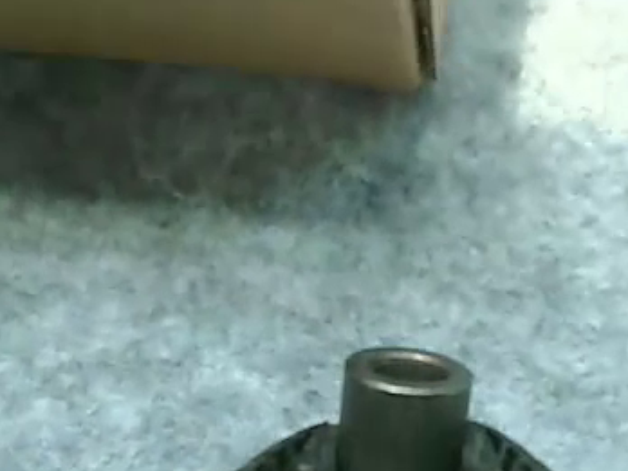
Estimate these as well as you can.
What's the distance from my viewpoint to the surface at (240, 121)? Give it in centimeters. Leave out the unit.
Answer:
15.8
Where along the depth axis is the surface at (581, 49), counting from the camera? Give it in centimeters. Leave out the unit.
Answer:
14.8
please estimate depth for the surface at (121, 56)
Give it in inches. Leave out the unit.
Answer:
6.4
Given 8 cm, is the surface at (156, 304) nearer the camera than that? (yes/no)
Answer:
no
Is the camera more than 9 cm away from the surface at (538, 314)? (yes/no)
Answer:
yes
